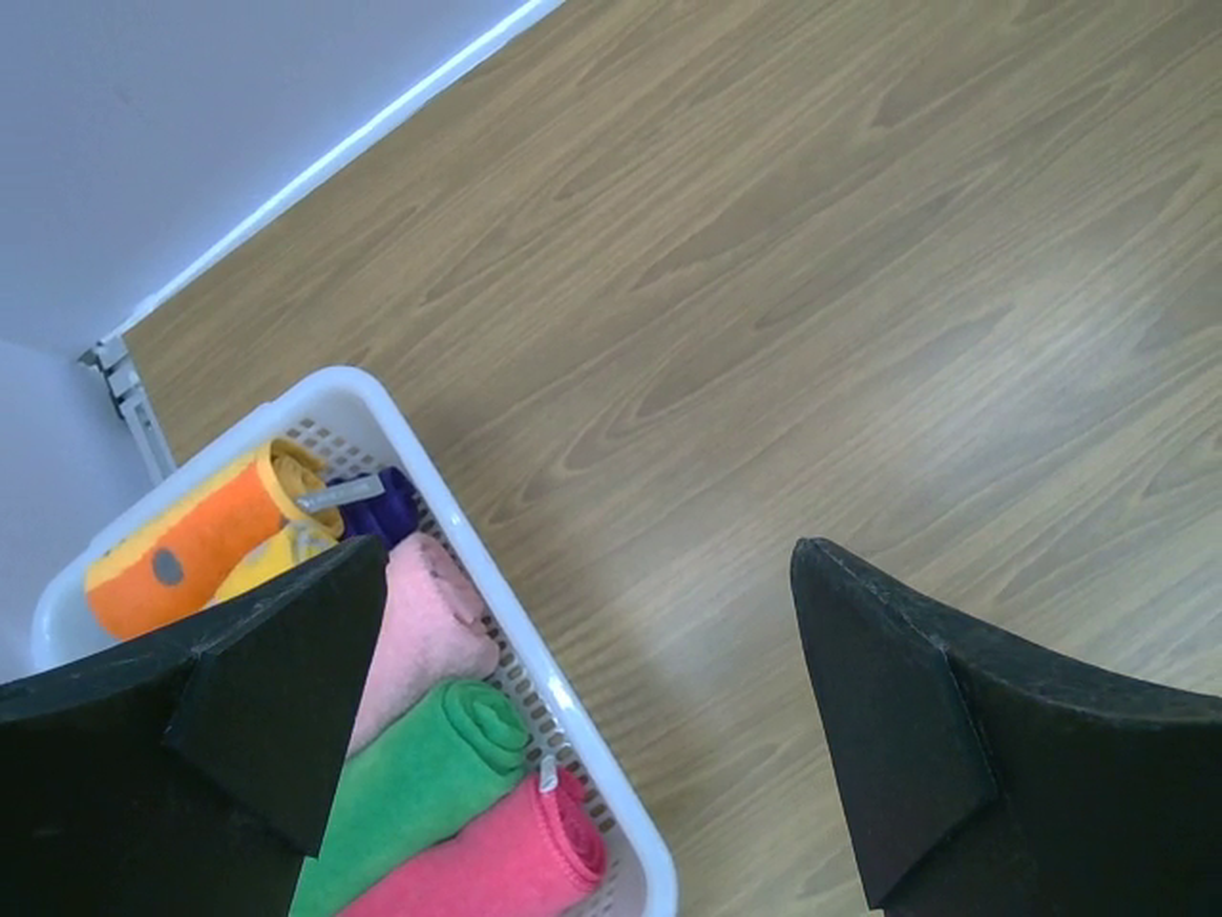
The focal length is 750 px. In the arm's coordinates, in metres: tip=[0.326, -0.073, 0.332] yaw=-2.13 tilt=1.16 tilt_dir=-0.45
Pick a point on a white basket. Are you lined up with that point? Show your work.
White basket: at (337, 411)
Where the gripper would land, going straight down: (738, 628)
Gap right in the picture ≈ -0.218 m
Gap up in the picture ≈ 0.124 m
Picture right, in the arm's axes = (cos(yaw), sin(yaw)) = (cos(-2.13), sin(-2.13)) = (-0.531, -0.848)
Picture up, in the arm's axes = (-sin(yaw), cos(yaw)) = (0.848, -0.531)
Move = gap right × picture right + gap up × picture up = -0.218 × (-0.531, -0.848) + 0.124 × (0.848, -0.531) = (0.221, 0.119) m
Goal = tip + move = (0.326, -0.073) + (0.221, 0.119) = (0.547, 0.046) m
Length of the move = √(0.221² + 0.119²) = 0.251 m
Lined up (within 0.02 m)? 0.251 ≥ 0.02, so no
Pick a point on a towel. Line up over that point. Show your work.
Towel: at (440, 768)
Where the gripper would land, going straight down: (738, 628)
Gap right in the picture ≈ -0.156 m
Gap up in the picture ≈ -0.074 m
Picture right, in the arm's axes = (cos(yaw), sin(yaw)) = (cos(-2.13), sin(-2.13)) = (-0.531, -0.848)
Picture up, in the arm's axes = (-sin(yaw), cos(yaw)) = (0.848, -0.531)
Move = gap right × picture right + gap up × picture up = -0.156 × (-0.531, -0.848) + (-0.074) × (0.848, -0.531) = (0.020, 0.172) m
Goal = tip + move = (0.326, -0.073) + (0.020, 0.172) = (0.346, 0.099) m
Length of the move = √(0.020² + 0.172²) = 0.173 m
Lined up before moving (within 0.02 m)? 0.173 ≥ 0.02, so no
